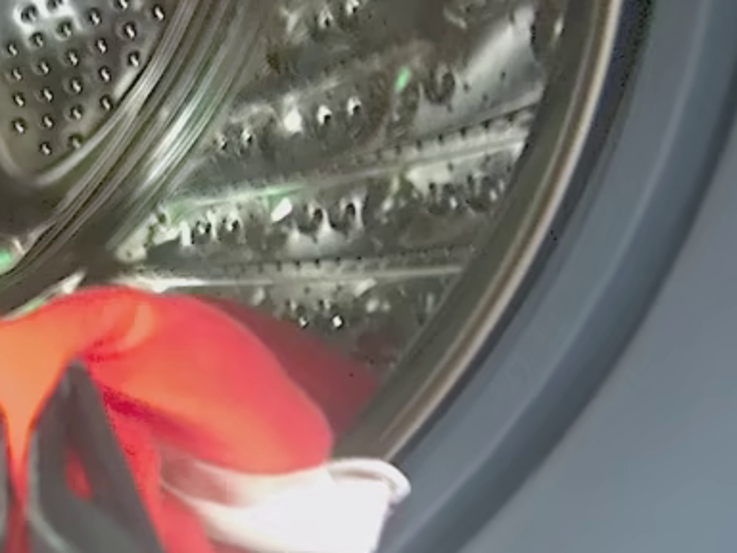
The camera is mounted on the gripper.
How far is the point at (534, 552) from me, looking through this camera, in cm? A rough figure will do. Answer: 24
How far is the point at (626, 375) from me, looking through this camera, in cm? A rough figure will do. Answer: 24
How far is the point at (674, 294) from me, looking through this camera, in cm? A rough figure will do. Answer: 23
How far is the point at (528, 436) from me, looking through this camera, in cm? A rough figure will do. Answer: 25
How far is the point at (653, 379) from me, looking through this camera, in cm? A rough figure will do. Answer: 23
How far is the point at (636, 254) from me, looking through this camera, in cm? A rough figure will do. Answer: 24
